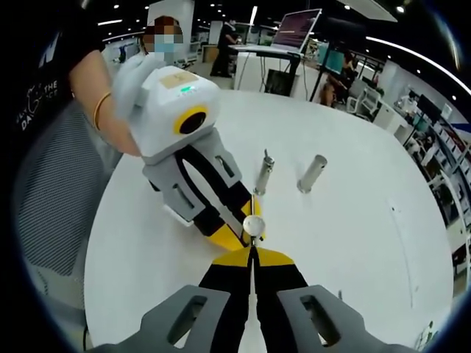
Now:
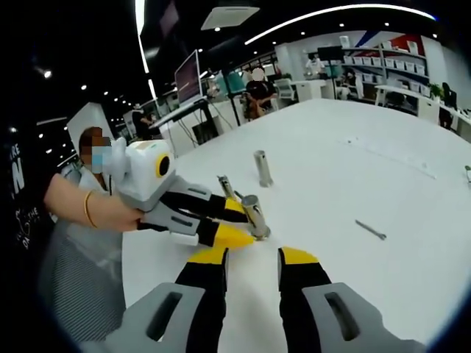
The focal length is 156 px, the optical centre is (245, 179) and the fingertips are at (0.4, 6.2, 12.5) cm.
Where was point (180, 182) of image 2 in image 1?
[213, 140]
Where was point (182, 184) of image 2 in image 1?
[213, 144]
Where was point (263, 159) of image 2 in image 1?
[321, 168]
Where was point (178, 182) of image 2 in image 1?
[211, 137]
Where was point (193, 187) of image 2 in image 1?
[225, 156]
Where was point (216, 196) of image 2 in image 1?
[242, 187]
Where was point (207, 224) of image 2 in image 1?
[211, 217]
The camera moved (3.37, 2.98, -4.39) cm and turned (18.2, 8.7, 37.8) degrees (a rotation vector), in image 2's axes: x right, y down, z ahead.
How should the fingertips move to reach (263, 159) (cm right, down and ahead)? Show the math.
In image 1: (321, 168)
Lens distortion: too large to triangulate
Depth ≈ 25.7 cm
Right of the camera = (x − centre x) × depth ÷ focal length = (263 − 245) × 25.7 ÷ 156 = 3.0 cm
Down from the camera = (y − centre y) × depth ÷ focal length = (159 − 179) × 25.7 ÷ 156 = -3.3 cm
From the fingertips = (right, down, depth) − fingertips = (3.0, -3.3, 25.7) − (0.4, 6.2, 12.5) = (2.6, -9.5, 13.2) cm
Between the fingers? no
